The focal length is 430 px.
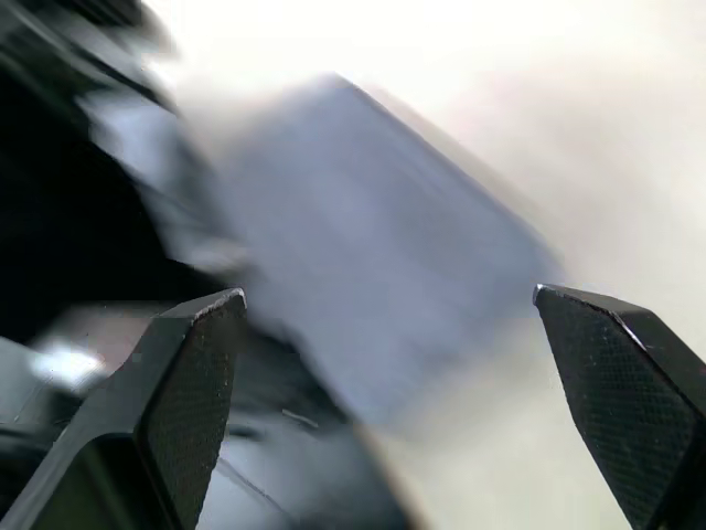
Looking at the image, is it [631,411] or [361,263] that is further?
[361,263]

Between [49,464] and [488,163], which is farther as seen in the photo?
[488,163]

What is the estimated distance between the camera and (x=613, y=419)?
0.072 metres

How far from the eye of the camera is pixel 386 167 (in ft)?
0.886

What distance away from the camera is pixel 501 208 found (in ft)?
0.761

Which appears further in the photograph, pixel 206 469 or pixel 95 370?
pixel 95 370

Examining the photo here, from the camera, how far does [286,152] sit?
0.985 feet

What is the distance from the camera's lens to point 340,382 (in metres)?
0.223

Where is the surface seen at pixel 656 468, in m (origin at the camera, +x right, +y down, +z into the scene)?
(0.045, 0.030, 0.062)

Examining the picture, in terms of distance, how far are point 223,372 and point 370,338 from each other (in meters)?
0.146

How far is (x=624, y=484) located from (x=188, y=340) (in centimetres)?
7.5

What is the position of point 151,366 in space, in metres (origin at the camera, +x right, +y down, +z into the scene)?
(-0.030, 0.015, 0.064)

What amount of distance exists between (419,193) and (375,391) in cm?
11.5

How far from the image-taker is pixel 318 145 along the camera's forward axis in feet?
0.965

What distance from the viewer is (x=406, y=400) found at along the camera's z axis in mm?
212

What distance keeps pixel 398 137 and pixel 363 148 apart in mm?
24

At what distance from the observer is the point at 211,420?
0.251 ft
